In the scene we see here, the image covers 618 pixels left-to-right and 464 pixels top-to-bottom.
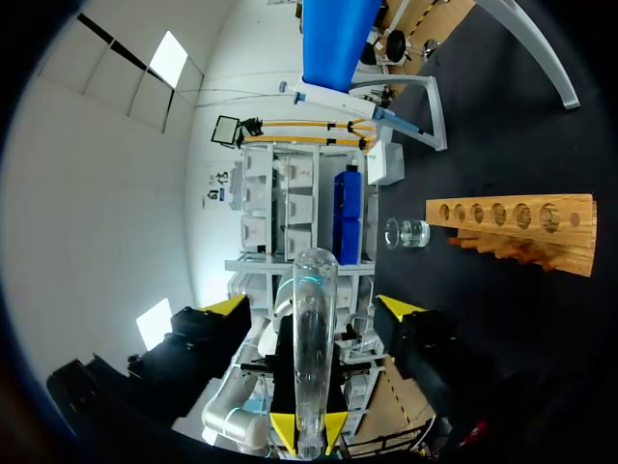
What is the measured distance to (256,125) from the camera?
176.4cm

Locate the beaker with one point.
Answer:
(407, 233)

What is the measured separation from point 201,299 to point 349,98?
3005mm

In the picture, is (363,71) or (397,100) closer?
(397,100)

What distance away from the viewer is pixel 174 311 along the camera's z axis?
1.947 m

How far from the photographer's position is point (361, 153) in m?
1.789

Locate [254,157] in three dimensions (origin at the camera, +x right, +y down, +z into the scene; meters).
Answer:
(-0.540, -0.631, 1.755)

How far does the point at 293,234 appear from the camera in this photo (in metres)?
1.792

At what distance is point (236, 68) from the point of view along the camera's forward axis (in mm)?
2130

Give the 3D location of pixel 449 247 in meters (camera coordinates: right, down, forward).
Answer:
(0.248, 0.041, 0.309)

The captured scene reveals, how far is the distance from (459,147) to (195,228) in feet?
9.002

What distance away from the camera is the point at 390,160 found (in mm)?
487

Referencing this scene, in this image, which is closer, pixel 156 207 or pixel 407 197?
pixel 407 197

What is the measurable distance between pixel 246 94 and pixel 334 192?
5.762 ft

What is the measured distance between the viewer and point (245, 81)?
85.15 inches

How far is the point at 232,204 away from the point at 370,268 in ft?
5.640

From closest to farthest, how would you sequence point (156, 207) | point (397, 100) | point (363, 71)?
point (397, 100) → point (156, 207) → point (363, 71)

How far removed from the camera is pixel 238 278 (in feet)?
6.618
